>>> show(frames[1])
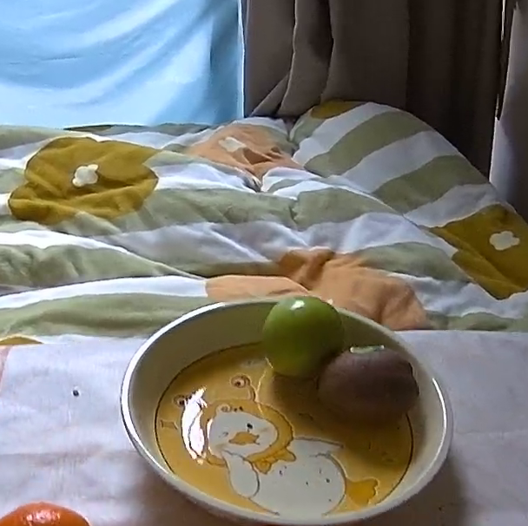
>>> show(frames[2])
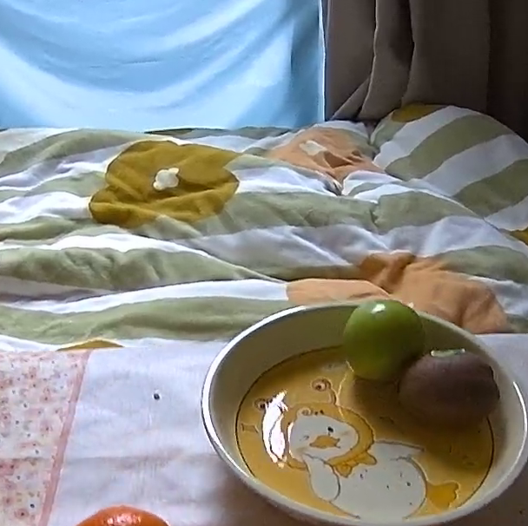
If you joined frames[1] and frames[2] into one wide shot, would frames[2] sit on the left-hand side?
yes
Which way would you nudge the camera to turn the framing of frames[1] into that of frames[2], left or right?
left
